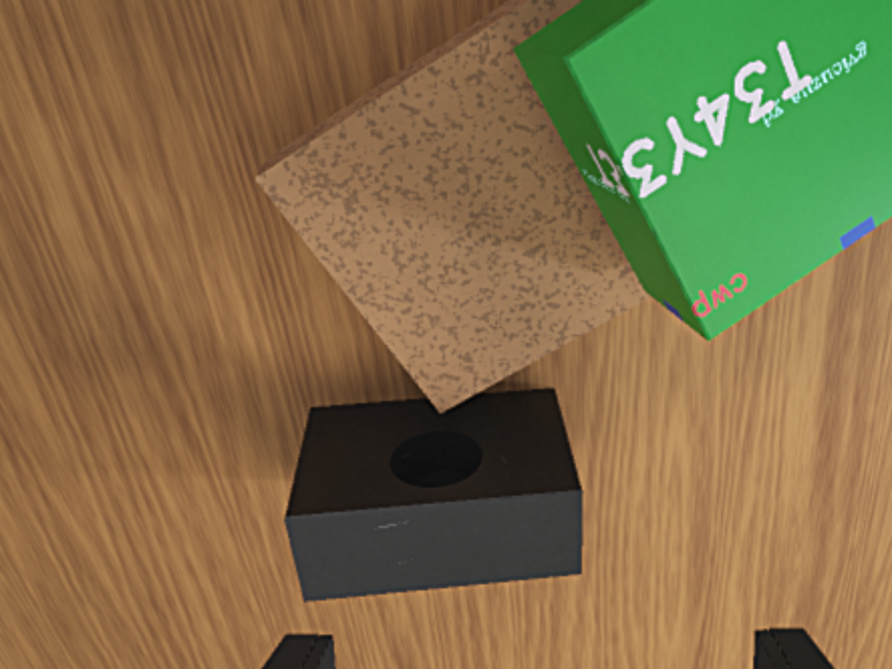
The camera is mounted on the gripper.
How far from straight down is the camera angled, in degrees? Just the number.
28
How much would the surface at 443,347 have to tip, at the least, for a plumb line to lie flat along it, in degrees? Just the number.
90
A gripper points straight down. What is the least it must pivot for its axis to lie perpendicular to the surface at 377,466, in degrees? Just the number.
90
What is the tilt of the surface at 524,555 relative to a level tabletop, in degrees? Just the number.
0
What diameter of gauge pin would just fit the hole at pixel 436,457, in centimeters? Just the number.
2.1
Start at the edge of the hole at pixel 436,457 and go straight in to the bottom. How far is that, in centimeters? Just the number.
1.2
